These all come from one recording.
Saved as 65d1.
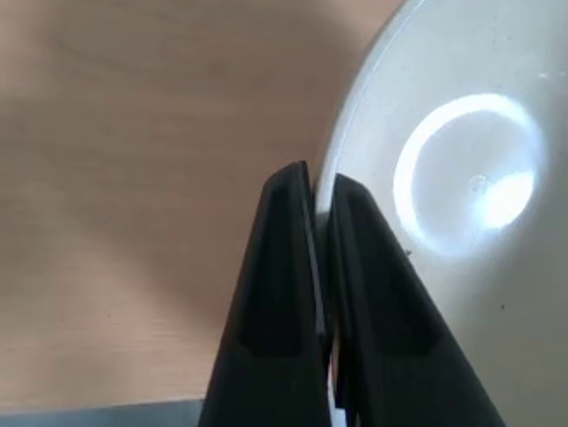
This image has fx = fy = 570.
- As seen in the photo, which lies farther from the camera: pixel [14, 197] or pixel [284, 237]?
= pixel [14, 197]
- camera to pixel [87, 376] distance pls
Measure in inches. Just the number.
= 5.3
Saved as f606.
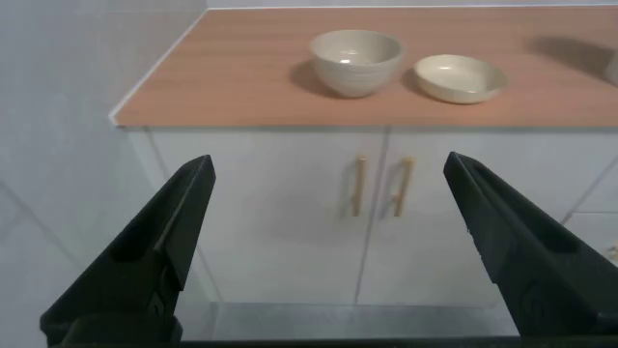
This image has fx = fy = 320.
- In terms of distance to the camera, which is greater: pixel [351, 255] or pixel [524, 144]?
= pixel [351, 255]
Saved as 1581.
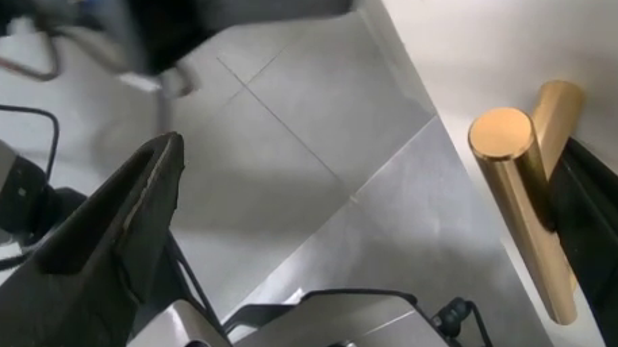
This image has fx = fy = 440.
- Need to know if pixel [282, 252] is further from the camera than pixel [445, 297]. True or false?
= true
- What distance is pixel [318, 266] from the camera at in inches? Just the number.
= 35.9
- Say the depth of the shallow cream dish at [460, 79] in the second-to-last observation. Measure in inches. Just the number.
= 20.5
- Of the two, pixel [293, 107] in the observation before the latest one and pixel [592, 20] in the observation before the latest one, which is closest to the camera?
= pixel [293, 107] in the observation before the latest one
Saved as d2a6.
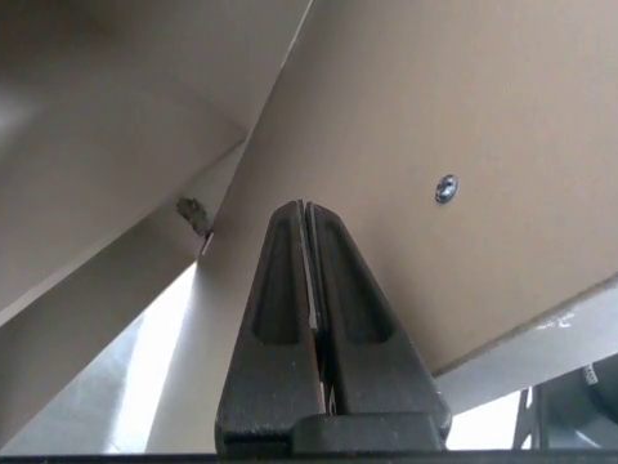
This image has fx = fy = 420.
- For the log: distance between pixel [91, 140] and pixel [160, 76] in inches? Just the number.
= 5.5
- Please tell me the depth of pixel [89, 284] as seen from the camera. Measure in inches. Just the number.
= 22.2
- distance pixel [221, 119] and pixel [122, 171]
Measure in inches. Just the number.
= 5.9
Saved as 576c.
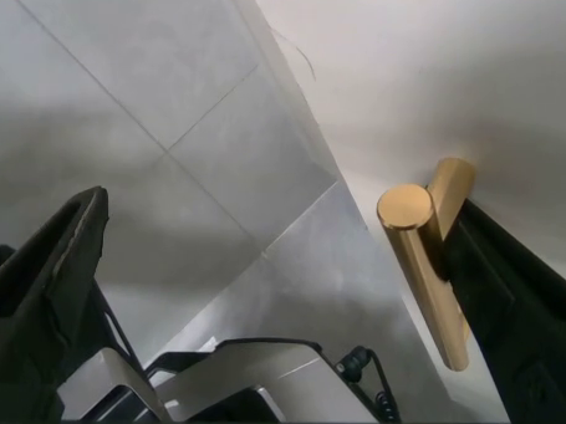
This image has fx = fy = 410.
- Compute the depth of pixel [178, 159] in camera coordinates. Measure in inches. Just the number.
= 25.2
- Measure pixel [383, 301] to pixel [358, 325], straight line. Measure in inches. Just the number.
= 2.5
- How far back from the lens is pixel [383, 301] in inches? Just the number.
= 30.7
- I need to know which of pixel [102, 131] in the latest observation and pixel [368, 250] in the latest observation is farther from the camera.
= pixel [368, 250] in the latest observation
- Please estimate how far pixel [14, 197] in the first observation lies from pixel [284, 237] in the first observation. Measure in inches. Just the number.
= 3.0
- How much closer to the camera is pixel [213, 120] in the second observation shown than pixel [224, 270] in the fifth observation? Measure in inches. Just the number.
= 16.2
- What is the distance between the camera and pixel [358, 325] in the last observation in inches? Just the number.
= 30.7
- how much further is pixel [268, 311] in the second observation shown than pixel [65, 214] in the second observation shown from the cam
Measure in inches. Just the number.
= 24.5
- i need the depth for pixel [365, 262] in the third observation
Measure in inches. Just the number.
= 33.7
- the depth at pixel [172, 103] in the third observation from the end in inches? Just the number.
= 23.9
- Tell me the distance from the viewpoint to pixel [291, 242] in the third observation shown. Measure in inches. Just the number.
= 35.7
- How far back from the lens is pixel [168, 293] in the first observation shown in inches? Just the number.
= 5.9
